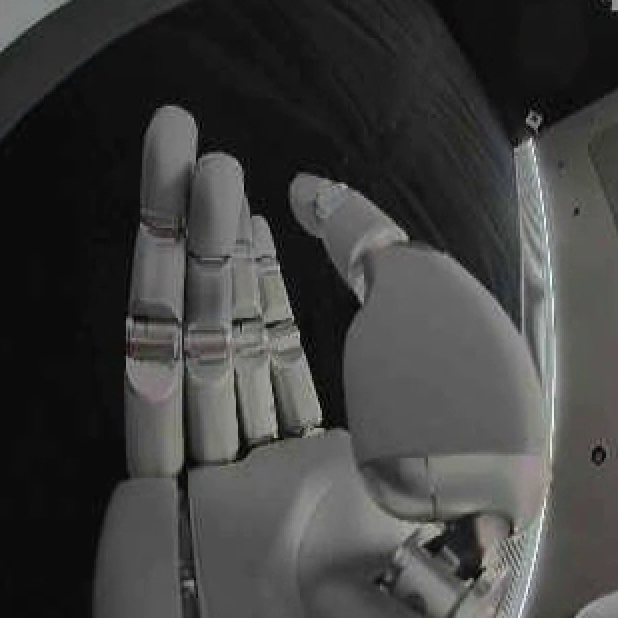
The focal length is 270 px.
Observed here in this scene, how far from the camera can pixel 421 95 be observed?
3.876ft

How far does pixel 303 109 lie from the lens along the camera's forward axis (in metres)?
0.752

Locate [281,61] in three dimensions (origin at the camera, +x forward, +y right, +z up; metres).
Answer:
(0.728, -0.102, 0.651)

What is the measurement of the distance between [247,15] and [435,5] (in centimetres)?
233.9

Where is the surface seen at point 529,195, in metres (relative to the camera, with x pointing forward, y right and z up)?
(1.905, 2.080, 0.821)

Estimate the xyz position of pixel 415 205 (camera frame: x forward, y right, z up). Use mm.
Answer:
(992, 428, 333)

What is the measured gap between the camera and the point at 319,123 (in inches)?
30.68

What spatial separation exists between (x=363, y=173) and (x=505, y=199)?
169.6 centimetres

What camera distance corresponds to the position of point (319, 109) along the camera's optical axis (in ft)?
2.582

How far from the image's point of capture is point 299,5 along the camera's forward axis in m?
0.799

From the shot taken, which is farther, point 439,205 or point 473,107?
point 473,107

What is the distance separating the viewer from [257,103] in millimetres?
667

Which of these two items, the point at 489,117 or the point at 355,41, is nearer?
the point at 355,41

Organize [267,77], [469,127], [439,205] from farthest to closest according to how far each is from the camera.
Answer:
[469,127]
[439,205]
[267,77]

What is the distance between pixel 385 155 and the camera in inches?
36.71

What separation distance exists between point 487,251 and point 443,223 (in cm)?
50.4

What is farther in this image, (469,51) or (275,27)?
(469,51)

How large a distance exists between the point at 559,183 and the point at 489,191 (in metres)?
0.918

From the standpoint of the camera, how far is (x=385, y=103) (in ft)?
3.246

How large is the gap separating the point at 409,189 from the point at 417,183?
3.05 inches

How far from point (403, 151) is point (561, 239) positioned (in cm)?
158.7

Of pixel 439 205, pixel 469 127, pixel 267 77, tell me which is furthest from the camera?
pixel 469 127

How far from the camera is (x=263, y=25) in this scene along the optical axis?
70.3 cm
